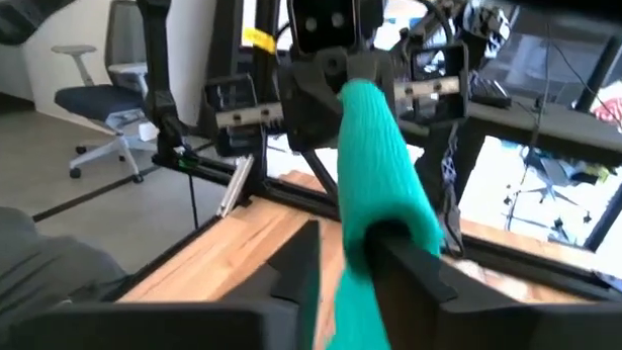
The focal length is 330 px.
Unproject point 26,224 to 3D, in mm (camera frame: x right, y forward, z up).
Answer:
(-491, 564, -85)

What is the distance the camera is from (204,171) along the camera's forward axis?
0.778m

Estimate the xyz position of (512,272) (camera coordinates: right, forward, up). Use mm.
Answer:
(370, 587, -179)

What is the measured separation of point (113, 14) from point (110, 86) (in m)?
0.492

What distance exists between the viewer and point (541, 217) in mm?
2575

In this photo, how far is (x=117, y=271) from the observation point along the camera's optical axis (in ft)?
1.560

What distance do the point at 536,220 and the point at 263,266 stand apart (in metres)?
3.078

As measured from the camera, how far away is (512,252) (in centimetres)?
63.3

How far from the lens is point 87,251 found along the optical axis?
546 millimetres

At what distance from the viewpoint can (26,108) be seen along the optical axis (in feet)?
10.444

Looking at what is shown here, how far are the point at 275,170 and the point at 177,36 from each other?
241.3 centimetres

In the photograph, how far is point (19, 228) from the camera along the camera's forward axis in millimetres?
546

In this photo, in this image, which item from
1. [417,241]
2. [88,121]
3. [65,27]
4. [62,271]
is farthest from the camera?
[88,121]

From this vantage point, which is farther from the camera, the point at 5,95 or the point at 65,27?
the point at 5,95

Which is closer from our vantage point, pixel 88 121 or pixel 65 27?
pixel 65 27

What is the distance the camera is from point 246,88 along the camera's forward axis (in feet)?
0.760

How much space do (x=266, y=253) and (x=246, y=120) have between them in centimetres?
37.5

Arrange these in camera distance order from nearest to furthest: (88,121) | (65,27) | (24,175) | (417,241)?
1. (417,241)
2. (24,175)
3. (65,27)
4. (88,121)

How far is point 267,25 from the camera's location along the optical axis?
1.935ft

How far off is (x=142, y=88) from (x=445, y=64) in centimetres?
231.6

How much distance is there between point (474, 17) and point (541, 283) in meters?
0.475

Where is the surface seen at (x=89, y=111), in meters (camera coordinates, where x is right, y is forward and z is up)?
(-1.398, 2.062, 0.400)

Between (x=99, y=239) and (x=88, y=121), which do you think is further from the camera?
(x=88, y=121)
